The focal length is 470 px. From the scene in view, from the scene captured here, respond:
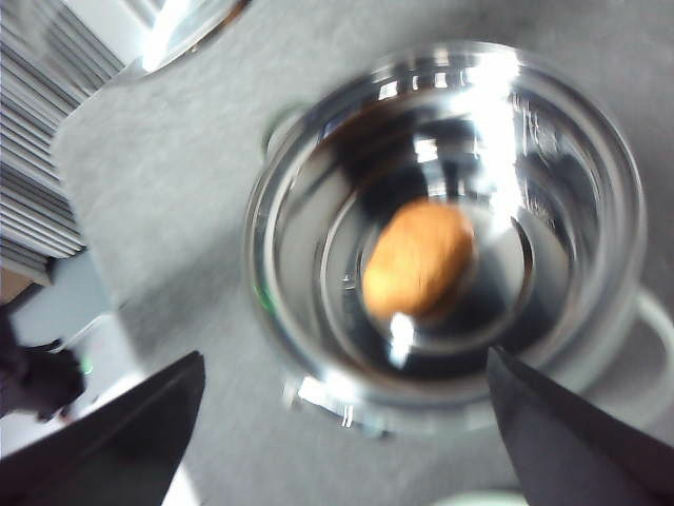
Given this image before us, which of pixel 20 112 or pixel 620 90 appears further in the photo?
pixel 20 112

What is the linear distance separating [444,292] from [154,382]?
0.838 ft

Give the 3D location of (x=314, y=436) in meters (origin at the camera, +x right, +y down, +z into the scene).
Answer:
(-0.026, 0.153, 0.394)

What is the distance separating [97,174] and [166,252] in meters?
0.178

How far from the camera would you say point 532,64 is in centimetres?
28.5

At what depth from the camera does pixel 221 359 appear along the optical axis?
1.477 ft

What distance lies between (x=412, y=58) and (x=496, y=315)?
0.189 m

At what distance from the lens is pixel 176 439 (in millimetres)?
106

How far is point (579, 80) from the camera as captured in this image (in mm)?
433

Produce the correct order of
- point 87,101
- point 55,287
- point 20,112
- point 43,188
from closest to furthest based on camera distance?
1. point 87,101
2. point 20,112
3. point 43,188
4. point 55,287

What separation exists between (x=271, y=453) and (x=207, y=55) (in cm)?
49.5

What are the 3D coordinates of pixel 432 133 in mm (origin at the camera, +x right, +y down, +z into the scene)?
(65, -89, 361)

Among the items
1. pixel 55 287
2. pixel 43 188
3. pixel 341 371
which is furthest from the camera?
pixel 55 287

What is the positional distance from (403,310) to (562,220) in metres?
0.119

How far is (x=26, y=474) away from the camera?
70 millimetres

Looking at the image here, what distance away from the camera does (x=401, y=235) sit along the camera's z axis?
1.047 ft

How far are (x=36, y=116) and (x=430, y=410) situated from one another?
1.427 metres

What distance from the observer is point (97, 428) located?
0.085 m

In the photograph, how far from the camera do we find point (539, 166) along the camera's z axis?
31.2 centimetres

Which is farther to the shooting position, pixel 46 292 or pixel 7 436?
pixel 46 292

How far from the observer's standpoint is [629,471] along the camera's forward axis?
0.072 m

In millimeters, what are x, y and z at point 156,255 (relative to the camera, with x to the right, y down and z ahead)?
(-209, 4, 525)

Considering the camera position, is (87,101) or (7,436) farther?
(87,101)
